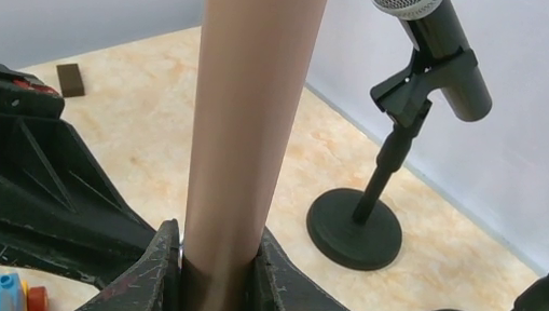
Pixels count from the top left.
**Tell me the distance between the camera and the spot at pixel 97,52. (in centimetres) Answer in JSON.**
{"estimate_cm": 70}

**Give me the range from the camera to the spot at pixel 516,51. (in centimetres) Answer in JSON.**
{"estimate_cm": 55}

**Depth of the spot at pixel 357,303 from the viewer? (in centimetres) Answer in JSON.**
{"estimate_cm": 48}

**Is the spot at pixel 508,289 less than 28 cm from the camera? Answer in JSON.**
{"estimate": false}

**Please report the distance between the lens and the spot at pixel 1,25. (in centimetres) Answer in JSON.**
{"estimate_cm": 64}

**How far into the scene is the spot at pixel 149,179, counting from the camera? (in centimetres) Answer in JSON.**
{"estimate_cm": 54}

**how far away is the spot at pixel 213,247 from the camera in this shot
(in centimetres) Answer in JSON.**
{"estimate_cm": 11}

